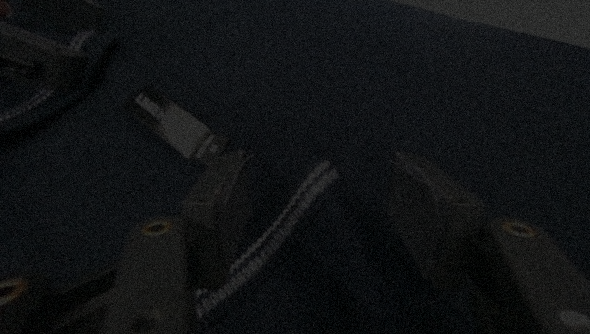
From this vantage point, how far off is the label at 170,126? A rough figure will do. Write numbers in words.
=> Six inches.
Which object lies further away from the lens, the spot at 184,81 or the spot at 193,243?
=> The spot at 184,81.
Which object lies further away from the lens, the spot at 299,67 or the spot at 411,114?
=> The spot at 299,67.
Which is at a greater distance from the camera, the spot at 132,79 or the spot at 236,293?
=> The spot at 132,79.
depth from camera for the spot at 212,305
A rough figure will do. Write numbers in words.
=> Three inches.
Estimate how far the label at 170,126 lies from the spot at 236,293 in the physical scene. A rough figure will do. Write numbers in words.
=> Three inches.
